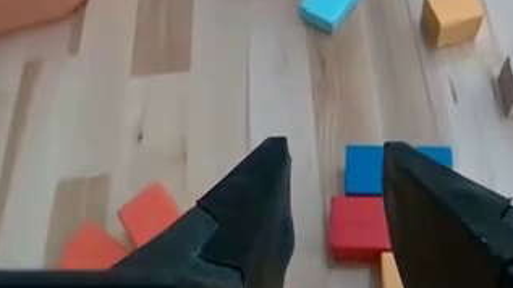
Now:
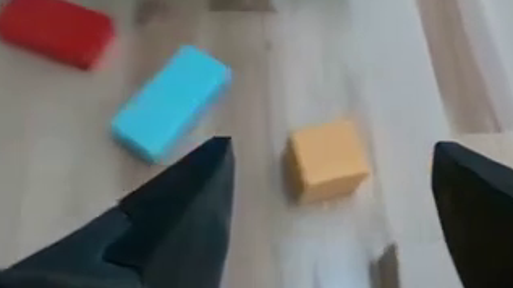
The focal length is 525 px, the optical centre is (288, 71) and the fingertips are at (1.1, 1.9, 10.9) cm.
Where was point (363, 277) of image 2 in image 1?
[487, 89]
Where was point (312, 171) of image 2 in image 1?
[443, 14]
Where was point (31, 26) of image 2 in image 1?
out of view
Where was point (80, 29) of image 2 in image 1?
out of view
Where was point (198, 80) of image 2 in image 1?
out of view
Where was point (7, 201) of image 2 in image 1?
[241, 64]
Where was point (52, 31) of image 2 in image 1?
out of view
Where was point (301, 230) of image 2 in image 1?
[440, 63]
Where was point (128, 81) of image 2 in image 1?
out of view
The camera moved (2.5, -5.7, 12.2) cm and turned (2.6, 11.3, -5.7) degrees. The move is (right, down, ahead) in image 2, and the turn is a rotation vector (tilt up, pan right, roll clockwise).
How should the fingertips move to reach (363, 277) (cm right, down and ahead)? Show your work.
Match in image 1: (487, 89)
Lens distortion: small
Corrected for the turn = (487, 89) rotated by (-2.6, -11.3, 5.7) degrees = (372, 125)
Parallax in y = 125 − 277 = -152 px
Pixels from centre = 125 − 71 = 54 px
Depth = (focal length × move down − pixels from centre × move ahead) / parallax = (525 × (-5.7) − 54 × 12.2) / (-152) = (-2992.5 − 658.8) / (-152) = -3651.3 / (-152) = 24.0 cm
Right of the camera = (x − centre x) × depth / focal length = (363 − 288) × 24.0 / 525 = 3.4 cm
Down from the camera = (y − centre y) × depth / focal length = (277 − 71) × 24.0 / 525 = 9.4 cm
Offset = (right, down, depth) − fingertips = (3.4, 9.4, 24.0) − (1.1, 1.9, 10.9) = (2.3, 7.5, 13.1) cm
Would the fingertips close on that exact spot? no
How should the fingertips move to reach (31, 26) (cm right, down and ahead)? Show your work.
Match in image 1: out of view, so can't triangulate
Depth ≈ 27.9 cm
Right of the camera = (x − centre x) × depth / focal length = (31 − 288) × 27.9 / 525 = -13.7 cm
Down from the camera = (y − centre y) × depth / focal length = (26 − 71) × 27.9 / 525 = -2.4 cm
Offset = (right, down, depth) − fingertips = (-13.7, -2.4, 27.9) − (1.1, 1.9, 10.9) = (-14.8, -4.3, 17.0) cm
Would the fingertips close on that exact spot? no
